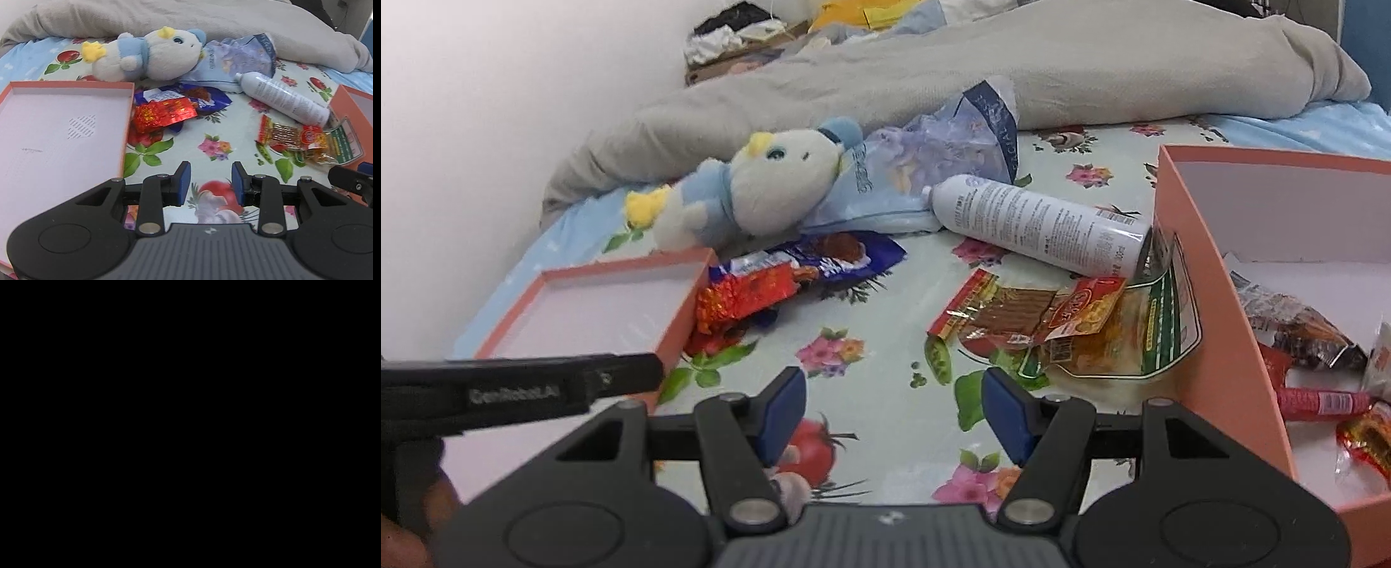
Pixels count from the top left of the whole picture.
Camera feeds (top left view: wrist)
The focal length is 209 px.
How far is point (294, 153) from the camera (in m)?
0.371
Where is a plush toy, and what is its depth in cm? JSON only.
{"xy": [145, 57], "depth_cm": 37.0}
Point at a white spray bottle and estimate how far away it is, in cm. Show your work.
Location: (282, 101)
Edges: (275, 109), (287, 86)
Apparent size = √((287 - 275)² + (109 - 86)²) = 26 px
Real size ≈ 5.8 cm
Depth = focal length × real size / apparent size = 209 × 5.8 / 26 = 46.6 cm
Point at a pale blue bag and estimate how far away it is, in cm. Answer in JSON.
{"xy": [240, 54], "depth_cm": 47.1}
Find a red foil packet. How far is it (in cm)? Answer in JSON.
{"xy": [163, 114], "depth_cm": 33.9}
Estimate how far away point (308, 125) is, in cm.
42.7
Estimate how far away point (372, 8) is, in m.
1.341
